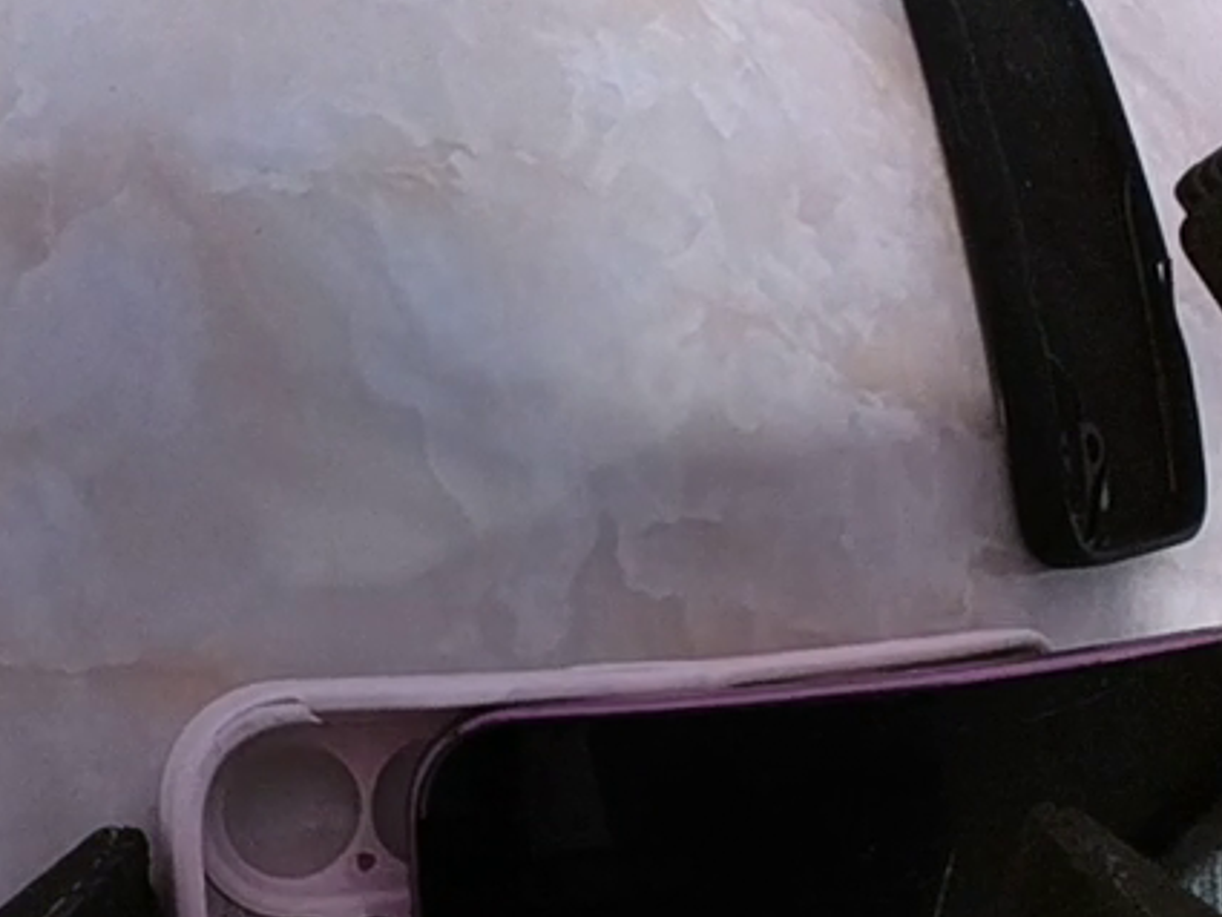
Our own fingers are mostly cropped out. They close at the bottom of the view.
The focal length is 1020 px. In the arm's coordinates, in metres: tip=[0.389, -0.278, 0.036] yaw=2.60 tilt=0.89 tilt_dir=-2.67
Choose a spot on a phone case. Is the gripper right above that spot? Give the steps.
Phone case: pixel (288, 780)
Spot straight below the gripper: (543, 874)
Error right in the image ~ -0.023 m
Error up in the image ~ 0.009 m
Image right, in the arm's axes = (cos(yaw), sin(yaw)) = (cos(2.60), sin(2.60)) = (-0.857, 0.516)
Image up, in the arm's axes = (-sin(yaw), cos(yaw)) = (-0.516, -0.857)
Move = error right * image right + error up * image up = -0.023 * (-0.857, 0.516) + 0.009 * (-0.516, -0.857) = (0.015, -0.020) m
Goal = tip + move = (0.389, -0.278) + (0.015, -0.020) = (0.404, -0.298) m
Length of the move = sqrt(0.015**2 + (-0.020)**2) = 0.025 m
Lined up (within 0.02 m)? 0.025 >= 0.02, so no
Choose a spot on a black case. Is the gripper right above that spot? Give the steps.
Black case: pixel (1062, 234)
Spot straight below the gripper: (543, 874)
Error right in the image ~ 0.141 m
Error up in the image ~ 0.109 m
Image right, in the arm's axes = (cos(yaw), sin(yaw)) = (cos(2.60), sin(2.60)) = (-0.857, 0.516)
Image up, in the arm's axes = (-sin(yaw), cos(yaw)) = (-0.516, -0.857)
Move = error right * image right + error up * image up = 0.141 * (-0.857, 0.516) + 0.109 * (-0.516, -0.857) = (-0.177, -0.021) m
Goal = tip + move = (0.389, -0.278) + (-0.177, -0.021) = (0.212, -0.299) m
Length of the move = sqrt((-0.177)**2 + (-0.021)**2) = 0.178 m
Lined up (within 0.02 m)? 0.178 >= 0.02, so no
